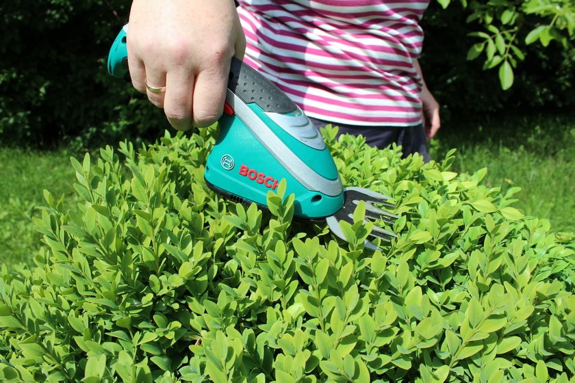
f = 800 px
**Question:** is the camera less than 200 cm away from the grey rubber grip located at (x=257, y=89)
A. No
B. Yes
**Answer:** B.

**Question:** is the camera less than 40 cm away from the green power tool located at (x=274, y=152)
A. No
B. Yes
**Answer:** A.

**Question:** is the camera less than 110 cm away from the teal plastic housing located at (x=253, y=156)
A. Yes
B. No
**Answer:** A.

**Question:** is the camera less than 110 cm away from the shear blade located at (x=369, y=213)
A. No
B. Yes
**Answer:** B.

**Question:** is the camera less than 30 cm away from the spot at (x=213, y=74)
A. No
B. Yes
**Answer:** A.

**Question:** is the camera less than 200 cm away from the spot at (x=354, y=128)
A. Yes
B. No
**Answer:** A.

